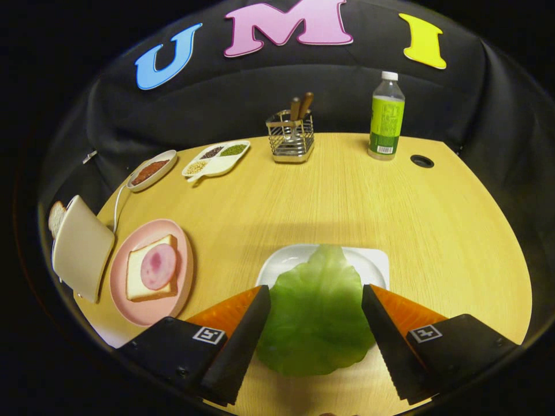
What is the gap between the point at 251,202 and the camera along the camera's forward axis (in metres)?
0.324

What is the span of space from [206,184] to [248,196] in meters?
0.135

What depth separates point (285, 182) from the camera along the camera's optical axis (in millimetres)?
348

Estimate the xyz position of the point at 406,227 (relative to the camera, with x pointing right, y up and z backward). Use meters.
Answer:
(0.174, -0.030, -0.215)

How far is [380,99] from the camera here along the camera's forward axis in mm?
241

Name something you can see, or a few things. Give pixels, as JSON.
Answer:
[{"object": "toaster", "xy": [81, 247]}, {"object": "pink plate", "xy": [149, 315]}, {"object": "half-hidden slice", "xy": [56, 218]}, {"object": "lettuce leaf", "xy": [315, 315]}]

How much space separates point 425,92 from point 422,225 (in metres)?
0.533

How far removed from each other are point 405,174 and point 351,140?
7.86 inches

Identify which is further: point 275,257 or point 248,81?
point 248,81

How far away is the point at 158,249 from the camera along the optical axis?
0.240m

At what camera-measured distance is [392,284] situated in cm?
16.2

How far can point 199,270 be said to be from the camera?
0.771 ft

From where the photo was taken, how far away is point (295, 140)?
0.348 meters

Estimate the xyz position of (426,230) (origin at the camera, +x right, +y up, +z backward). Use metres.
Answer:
(0.202, -0.035, -0.199)

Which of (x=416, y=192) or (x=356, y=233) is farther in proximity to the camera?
(x=416, y=192)

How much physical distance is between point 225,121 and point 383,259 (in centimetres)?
64.7

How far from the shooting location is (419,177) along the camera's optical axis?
11.06 inches

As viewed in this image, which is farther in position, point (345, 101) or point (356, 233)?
point (345, 101)
